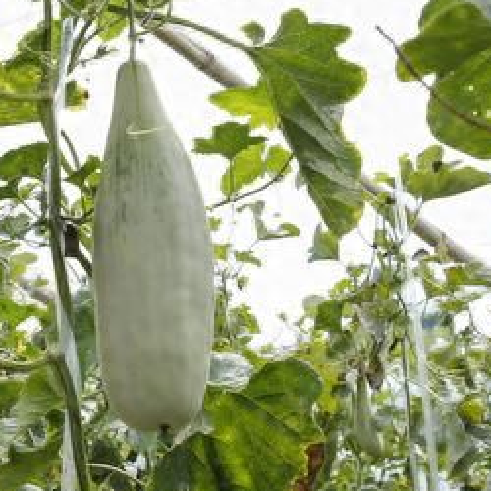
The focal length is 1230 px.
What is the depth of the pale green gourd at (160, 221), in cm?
95.0
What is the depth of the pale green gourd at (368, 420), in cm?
175.9
